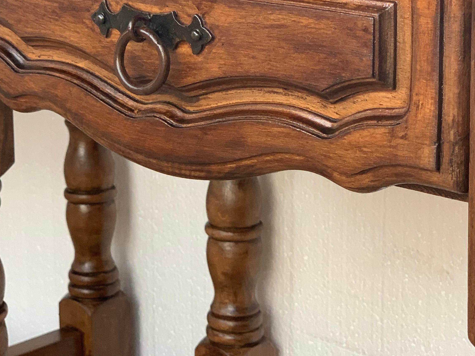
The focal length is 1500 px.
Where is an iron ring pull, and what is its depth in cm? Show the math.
Location: (141, 35)
Edge pixels: (136, 14), (145, 94)
Span in pixels = √((145 − 136)² + (94 − 14)²) = 81 px
True span ≈ 5.2 cm
Distance = focal length × true span / span in pixels = 1500 × 5.2 / 81 = 96.3 cm
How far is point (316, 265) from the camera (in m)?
1.450
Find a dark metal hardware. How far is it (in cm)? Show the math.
Location: (152, 33)
Edge pixels: (99, 32), (207, 43)
Span in pixels = √((207 − 99)² + (43 − 32)²) = 109 px
True span ≈ 7.0 cm
Distance = focal length × true span / span in pixels = 1500 × 7.0 / 109 = 96.3 cm
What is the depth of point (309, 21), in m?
0.893
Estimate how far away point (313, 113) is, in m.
0.904
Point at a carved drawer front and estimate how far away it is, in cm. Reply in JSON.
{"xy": [223, 25], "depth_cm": 93.4}
